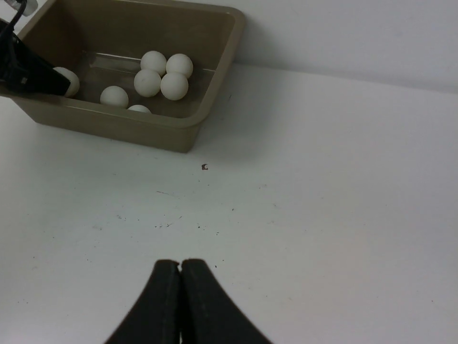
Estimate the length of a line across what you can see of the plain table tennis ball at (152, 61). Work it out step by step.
True size ≈ 3.7 cm
Edge pixels: (142, 57), (165, 66)
Size in the image = √((165 - 142)² + (66 - 57)²) = 25 px
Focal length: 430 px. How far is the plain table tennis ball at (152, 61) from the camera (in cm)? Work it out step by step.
Distance from the camera = focal length × true size / size in the image = 430 × 3.7 / 25 = 63.6 cm
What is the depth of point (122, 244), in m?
0.509
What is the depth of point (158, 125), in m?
0.495
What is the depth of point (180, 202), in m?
0.533
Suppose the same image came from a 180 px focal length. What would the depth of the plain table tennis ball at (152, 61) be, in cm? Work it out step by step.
Distance from the camera = focal length × true size / size in the image = 180 × 3.7 / 25 = 26.6 cm
